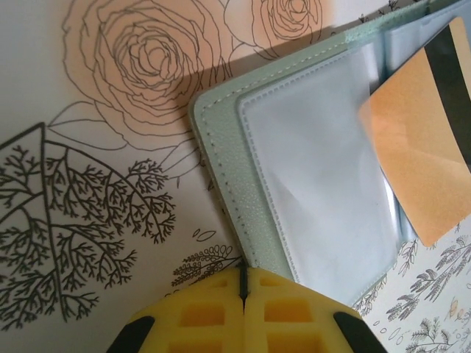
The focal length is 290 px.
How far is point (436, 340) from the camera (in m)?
0.207
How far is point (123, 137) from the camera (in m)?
0.067
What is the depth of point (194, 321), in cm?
7.1
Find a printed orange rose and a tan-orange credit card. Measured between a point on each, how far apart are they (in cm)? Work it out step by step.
Printed orange rose: pixel (140, 56), depth ≈ 6.5 cm
Tan-orange credit card: pixel (421, 107), depth ≈ 11.0 cm
Offset across the image ≈ 9.3 cm
Depth offset = 11.0 - 6.5 = 4.5 cm
Straight-line distance = sqrt(offset across the image^2 + depth offset^2) = sqrt(9.3^2 + 4.5^2) = 10.3 cm
